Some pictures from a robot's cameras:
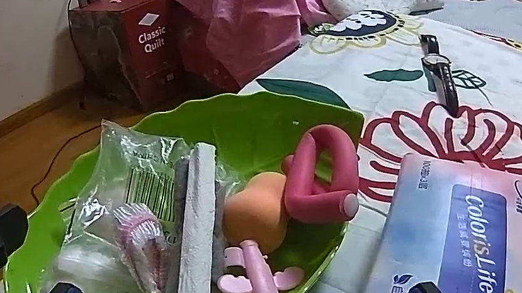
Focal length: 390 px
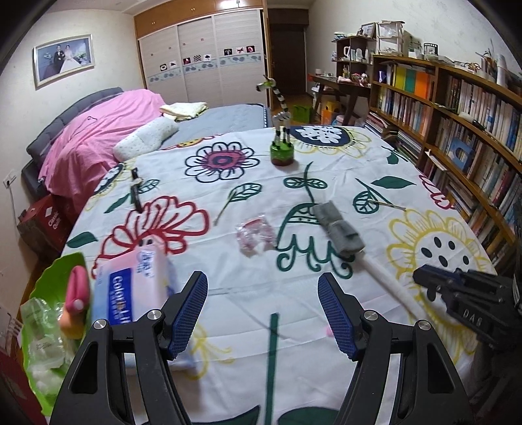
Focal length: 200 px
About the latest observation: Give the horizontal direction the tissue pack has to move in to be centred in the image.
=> right
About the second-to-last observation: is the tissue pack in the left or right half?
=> right
